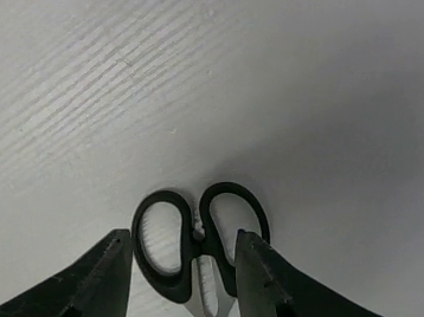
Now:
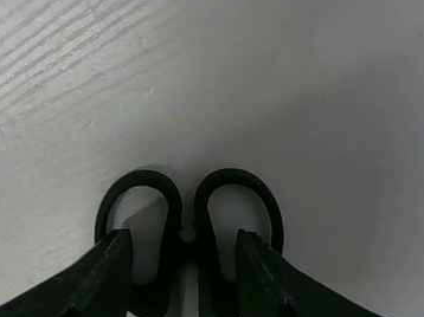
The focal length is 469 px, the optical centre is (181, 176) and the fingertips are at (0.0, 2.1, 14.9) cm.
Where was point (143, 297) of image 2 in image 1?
[173, 283]
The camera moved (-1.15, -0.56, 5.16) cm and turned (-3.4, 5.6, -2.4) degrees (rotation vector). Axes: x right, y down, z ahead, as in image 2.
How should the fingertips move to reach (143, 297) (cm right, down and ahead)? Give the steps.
In image 1: (173, 283)
Lens distortion: small
Without the rotation = (173, 283) rotated by (3.4, -5.6, 2.4) degrees = (123, 253)
Shift in y = 253 - 297 = -44 px
Pixels from centre = 253 - 176 = 77 px
Depth = (focal length · move down - pixels from centre · move ahead) / shift = (469 · (-0.56) - 77 · 5.16) / (-44) = (-262.64 - 397.32) / (-44) = -659.96 / (-44) = 15.0 cm
Right of the camera = (x - centre x) · depth / focal length = (143 - 181) · 15.0 / 469 = -1.2 cm
Down from the camera = (y - centre y) · depth / focal length = (297 - 176) · 15.0 / 469 = 3.9 cm
From the fingertips = (right, down, depth) - fingertips = (-1.2, 3.9, 15.0) - (0.0, 2.1, 14.9) = (-1.2, 1.8, 0.1) cm
Between the fingers? maybe
